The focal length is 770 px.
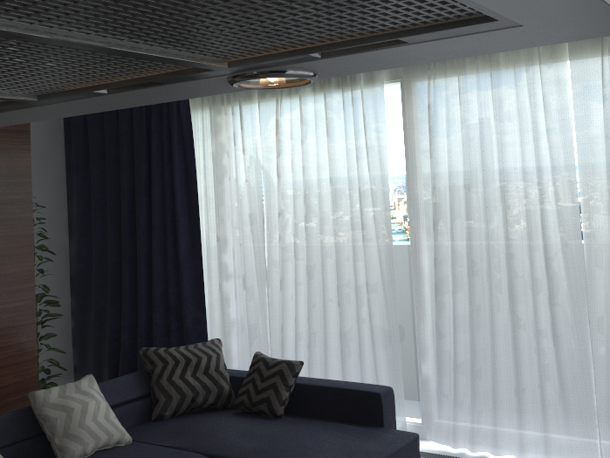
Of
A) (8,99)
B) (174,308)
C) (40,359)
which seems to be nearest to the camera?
(8,99)

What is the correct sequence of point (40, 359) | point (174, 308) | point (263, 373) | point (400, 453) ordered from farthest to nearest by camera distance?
point (40, 359)
point (174, 308)
point (263, 373)
point (400, 453)

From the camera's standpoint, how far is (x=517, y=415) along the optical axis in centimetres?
497

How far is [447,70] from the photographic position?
16.6 ft

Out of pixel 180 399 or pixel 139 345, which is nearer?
pixel 180 399

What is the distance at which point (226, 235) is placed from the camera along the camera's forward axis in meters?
6.26

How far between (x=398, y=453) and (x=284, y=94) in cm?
276

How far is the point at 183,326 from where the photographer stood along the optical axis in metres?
6.45

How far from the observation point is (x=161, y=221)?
6539 millimetres

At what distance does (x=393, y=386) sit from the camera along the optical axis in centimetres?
552

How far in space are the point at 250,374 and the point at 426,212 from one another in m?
1.60

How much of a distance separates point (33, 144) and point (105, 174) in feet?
2.27

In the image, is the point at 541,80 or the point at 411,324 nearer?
the point at 541,80

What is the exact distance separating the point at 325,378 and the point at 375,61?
551cm

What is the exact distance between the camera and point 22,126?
218 inches

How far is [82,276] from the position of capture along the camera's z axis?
7.11 m

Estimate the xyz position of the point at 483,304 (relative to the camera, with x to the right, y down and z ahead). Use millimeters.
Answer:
(1149, 478, 5069)

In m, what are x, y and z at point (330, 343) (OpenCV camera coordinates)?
(0.18, 0.83, 5.77)

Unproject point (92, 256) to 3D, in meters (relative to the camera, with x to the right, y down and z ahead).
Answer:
(-1.94, 0.25, 7.07)

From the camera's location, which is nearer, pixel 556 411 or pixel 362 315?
pixel 556 411

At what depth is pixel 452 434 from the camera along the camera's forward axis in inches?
206

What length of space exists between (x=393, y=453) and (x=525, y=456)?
1.07 metres

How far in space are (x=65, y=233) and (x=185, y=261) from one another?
146cm
